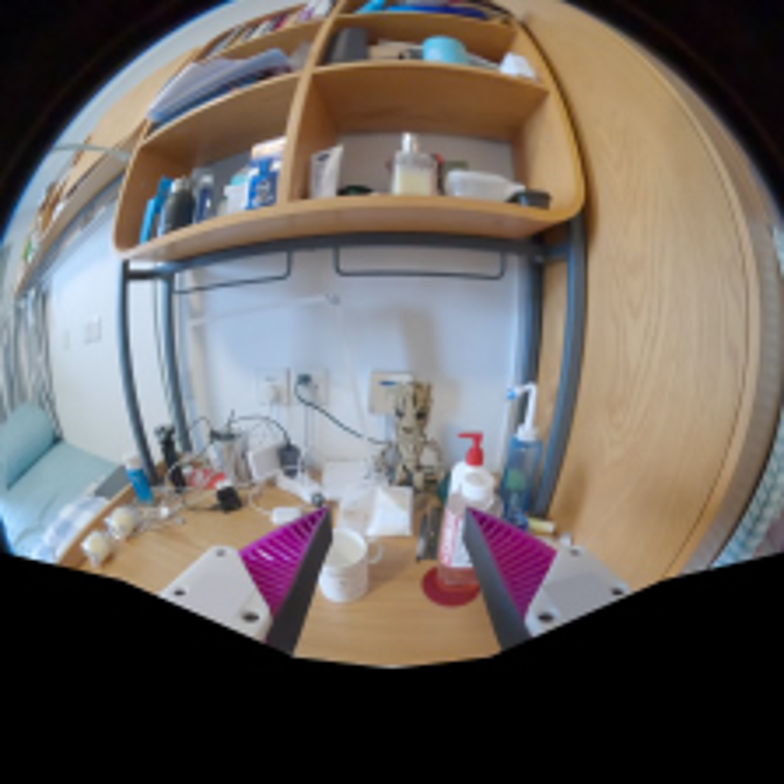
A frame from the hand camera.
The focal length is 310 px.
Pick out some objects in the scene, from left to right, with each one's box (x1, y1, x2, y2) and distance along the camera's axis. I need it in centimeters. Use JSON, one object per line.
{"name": "blue small bottle", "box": [192, 175, 214, 224], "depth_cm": 35.7}
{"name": "white power adapter", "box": [245, 444, 280, 483], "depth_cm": 58.7}
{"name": "wall socket", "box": [256, 368, 290, 406], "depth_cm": 65.4}
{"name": "white power adapter", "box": [273, 508, 301, 525], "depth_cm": 49.8}
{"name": "wall socket", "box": [290, 368, 329, 406], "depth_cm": 65.2}
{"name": "white mug", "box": [318, 528, 382, 602], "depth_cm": 32.3}
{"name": "wall socket", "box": [368, 371, 413, 416], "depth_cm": 61.3}
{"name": "clear plastic bottle", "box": [392, 133, 434, 196], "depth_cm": 30.4}
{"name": "robot figurine", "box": [392, 382, 441, 490], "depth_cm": 49.2}
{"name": "red round coaster", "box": [420, 567, 480, 606], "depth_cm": 35.4}
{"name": "clear plastic bottle", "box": [438, 472, 500, 588], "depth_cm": 30.4}
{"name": "white bottle with red pump", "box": [448, 430, 494, 494], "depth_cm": 44.2}
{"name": "blue small bottle", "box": [500, 385, 542, 528], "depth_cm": 49.0}

